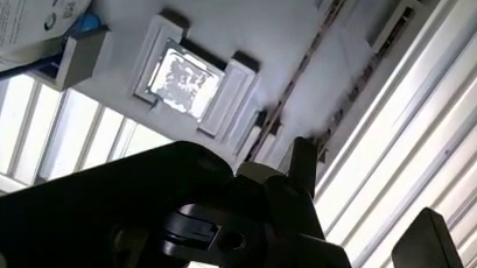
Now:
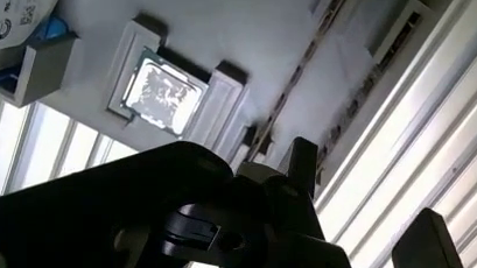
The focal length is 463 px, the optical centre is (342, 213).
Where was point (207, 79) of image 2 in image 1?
[223, 68]
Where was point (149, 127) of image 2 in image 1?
[171, 111]
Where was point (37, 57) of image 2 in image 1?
[77, 47]
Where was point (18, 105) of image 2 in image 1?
[58, 89]
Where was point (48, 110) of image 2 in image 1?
[79, 96]
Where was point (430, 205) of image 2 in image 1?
[424, 184]
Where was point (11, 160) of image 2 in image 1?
[44, 142]
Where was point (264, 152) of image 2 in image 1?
[274, 133]
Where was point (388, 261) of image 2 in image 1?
[387, 239]
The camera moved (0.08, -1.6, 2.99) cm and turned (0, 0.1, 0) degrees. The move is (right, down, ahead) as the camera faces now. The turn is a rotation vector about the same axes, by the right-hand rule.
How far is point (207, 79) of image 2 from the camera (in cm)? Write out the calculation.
Same point in image 1: (223, 68)
Lens distortion: small
Corrected for the turn = (223, 68) rotated by (0, -0.1, 0) degrees = (222, 68)
Disparity in x = 222 − 207 = 15 px
Pixels from centre = 222 − 342 = -120 px
Depth = (focal length × move right − pixels from centre × move ahead) / disparity = (463 × 0.08 − (-120) × 2.99) / 15 = (37.04 − (-358.8)) / 15 = 395.84 / 15 = 26.4 cm
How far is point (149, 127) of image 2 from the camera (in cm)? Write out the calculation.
Same point in image 1: (171, 111)
Lens distortion: small
Corrected for the turn = (171, 111) rotated by (0, -0.1, 0) degrees = (170, 111)
Disparity in x = 170 − 149 = 21 px
Pixels from centre = 170 − 342 = -172 px
Depth = (focal length × move right − pixels from centre × move ahead) / disparity = (463 × 0.08 − (-172) × 2.99) / 21 = (37.04 − (-514.28)) / 21 = 551.32 / 21 = 26.3 cm
